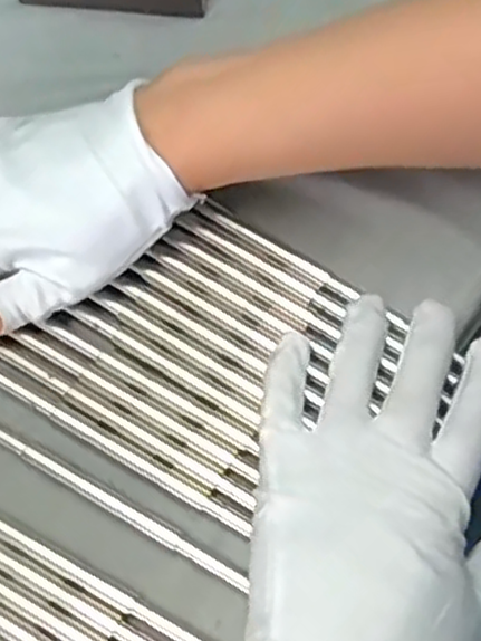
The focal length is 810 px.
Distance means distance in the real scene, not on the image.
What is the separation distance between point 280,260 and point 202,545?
127 millimetres

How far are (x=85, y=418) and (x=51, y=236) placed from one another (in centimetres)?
7.5

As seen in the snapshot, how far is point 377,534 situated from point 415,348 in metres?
0.083

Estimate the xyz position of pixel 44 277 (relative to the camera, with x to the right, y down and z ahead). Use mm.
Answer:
(-80, -17, 325)

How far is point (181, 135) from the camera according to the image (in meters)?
0.323

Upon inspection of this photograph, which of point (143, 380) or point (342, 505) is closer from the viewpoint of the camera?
point (342, 505)

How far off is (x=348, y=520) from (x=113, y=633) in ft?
0.322

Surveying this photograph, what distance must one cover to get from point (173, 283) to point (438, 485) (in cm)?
14.0

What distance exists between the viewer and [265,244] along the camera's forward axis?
1.184 feet

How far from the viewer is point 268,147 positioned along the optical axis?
32.8cm

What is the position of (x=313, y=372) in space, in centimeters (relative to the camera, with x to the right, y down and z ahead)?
(3.0, 2.2, 33.5)

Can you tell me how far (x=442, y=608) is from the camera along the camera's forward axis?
27.0cm

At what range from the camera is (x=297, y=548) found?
0.274 m

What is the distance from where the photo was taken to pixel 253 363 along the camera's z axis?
33.6 centimetres

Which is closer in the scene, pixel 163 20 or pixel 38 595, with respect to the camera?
pixel 38 595

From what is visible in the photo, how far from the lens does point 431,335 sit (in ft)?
1.077

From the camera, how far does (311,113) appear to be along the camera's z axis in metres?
0.322

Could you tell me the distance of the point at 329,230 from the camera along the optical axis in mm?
373

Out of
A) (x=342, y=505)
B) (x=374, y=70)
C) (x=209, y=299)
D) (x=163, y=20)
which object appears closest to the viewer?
(x=342, y=505)

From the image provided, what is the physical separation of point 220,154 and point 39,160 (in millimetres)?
74

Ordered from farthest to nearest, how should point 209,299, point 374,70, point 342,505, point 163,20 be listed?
point 163,20, point 209,299, point 374,70, point 342,505

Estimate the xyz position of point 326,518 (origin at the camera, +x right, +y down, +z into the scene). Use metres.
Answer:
(0.030, 0.069, 0.279)
